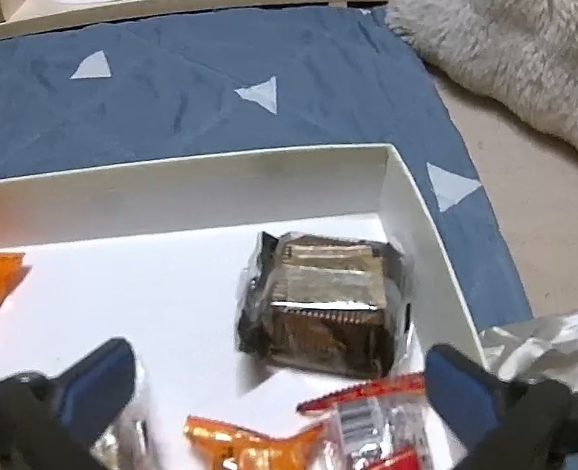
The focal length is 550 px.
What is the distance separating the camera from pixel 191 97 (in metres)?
0.404

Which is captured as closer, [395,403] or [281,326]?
[395,403]

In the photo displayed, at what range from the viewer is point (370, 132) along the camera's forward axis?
1.230ft

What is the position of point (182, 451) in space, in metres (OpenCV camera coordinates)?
(-0.048, 0.098, 0.233)

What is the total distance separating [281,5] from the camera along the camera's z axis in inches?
20.85

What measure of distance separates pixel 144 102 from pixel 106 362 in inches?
12.65

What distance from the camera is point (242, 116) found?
1.273 feet

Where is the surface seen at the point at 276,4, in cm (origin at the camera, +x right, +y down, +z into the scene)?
(-1.2, -23.4, 53.0)

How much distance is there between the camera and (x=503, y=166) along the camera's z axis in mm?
383

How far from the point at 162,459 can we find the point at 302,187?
0.547 feet

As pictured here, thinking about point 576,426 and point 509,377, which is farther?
point 509,377

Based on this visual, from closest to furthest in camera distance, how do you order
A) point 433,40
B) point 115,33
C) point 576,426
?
point 576,426, point 433,40, point 115,33

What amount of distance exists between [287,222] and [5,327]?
17.4cm

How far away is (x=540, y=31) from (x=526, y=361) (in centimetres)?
23.7

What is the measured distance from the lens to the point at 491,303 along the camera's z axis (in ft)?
0.943

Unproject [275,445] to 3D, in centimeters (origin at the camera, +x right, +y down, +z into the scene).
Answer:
(-0.5, 8.4, 21.0)

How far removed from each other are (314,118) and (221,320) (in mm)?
169

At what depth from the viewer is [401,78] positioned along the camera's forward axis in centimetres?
41.3

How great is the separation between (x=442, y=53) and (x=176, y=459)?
0.357 m

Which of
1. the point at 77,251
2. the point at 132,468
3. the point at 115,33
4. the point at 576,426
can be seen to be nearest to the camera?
the point at 576,426

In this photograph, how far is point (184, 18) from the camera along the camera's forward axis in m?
0.484

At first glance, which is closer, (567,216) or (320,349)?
(320,349)

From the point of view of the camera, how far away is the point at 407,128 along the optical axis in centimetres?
37.8
